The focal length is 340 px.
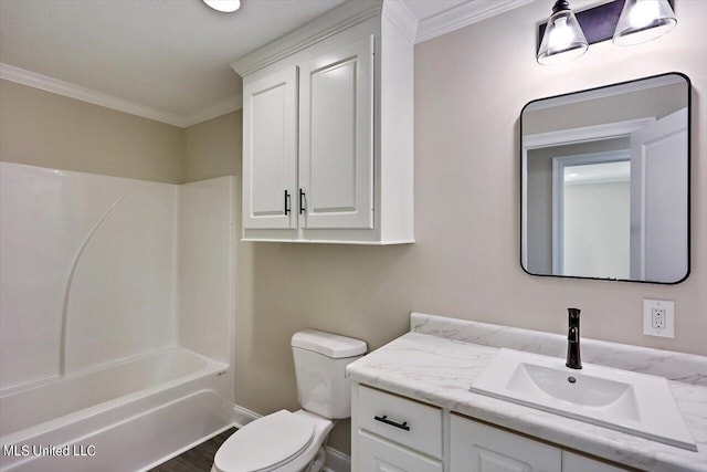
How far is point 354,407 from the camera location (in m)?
1.26

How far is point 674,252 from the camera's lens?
3.70ft

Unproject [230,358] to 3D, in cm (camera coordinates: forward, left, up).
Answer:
(255, 91, -91)

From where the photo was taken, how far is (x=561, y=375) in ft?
3.86

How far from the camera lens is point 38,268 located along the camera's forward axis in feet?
7.16

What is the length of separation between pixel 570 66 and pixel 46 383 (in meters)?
3.32

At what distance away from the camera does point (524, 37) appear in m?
1.39

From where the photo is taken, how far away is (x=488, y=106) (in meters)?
1.47

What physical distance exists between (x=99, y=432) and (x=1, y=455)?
37 cm

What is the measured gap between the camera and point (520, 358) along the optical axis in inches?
50.1

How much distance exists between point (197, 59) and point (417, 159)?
138 centimetres

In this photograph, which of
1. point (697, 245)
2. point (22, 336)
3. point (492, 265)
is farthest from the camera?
point (22, 336)

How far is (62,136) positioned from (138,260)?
3.21 ft

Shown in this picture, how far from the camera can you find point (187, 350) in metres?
2.81

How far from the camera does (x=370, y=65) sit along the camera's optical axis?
1.44m

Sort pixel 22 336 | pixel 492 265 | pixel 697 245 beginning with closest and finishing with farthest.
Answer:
pixel 697 245 → pixel 492 265 → pixel 22 336

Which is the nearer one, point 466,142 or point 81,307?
point 466,142

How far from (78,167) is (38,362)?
1291 mm

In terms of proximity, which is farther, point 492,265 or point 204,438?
point 204,438

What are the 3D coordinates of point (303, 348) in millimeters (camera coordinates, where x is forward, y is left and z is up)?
(1872, 274, -614)

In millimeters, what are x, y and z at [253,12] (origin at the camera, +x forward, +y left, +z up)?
(1530, 445, 994)

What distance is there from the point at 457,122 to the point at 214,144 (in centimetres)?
196

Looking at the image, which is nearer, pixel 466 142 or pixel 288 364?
pixel 466 142
